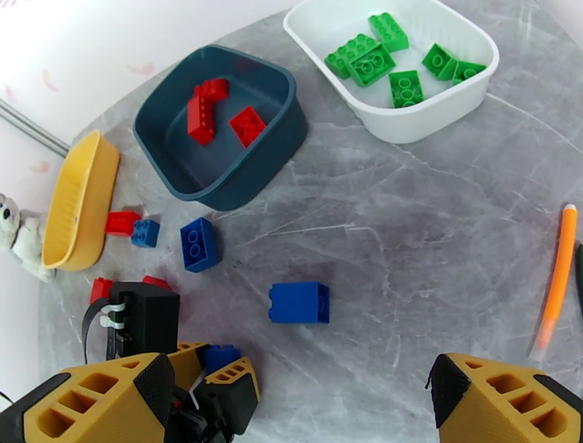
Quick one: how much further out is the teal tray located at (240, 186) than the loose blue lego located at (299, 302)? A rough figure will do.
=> 0.05 m
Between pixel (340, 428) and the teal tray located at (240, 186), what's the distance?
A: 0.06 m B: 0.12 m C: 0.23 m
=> C
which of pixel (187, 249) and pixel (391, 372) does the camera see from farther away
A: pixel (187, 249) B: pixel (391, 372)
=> A
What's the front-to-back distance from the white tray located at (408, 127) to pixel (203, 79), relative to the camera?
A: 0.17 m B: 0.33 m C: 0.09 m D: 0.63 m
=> A
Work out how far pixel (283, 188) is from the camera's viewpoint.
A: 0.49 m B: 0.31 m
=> B
